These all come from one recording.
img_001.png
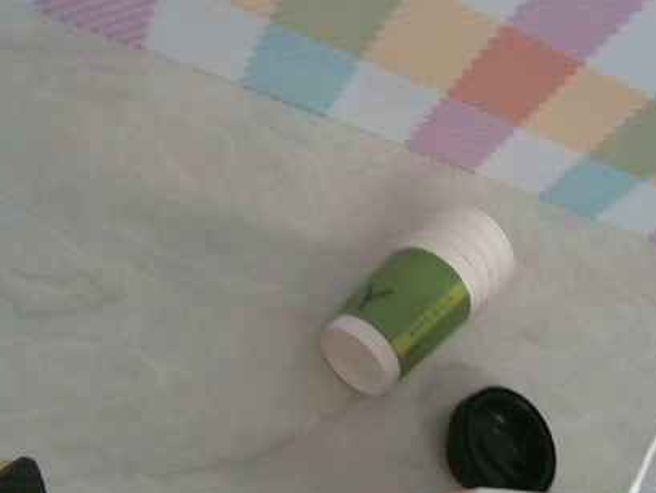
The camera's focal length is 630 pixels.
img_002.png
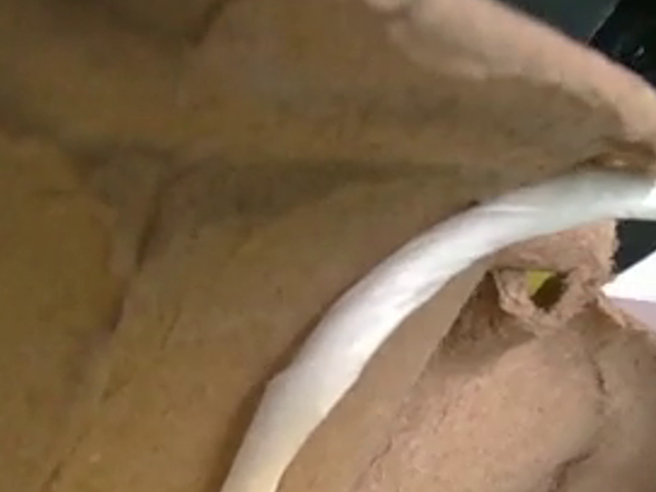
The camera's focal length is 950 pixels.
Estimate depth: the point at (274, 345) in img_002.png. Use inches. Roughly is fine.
about 3in
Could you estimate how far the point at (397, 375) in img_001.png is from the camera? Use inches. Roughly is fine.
about 17in
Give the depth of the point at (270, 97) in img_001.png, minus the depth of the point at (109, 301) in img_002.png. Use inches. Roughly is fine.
21in
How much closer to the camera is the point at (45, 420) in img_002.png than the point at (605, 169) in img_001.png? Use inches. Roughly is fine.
24in
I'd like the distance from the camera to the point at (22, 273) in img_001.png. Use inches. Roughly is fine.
about 16in
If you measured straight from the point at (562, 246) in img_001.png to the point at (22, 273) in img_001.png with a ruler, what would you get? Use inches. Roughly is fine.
about 21in
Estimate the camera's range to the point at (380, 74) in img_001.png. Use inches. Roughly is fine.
about 22in
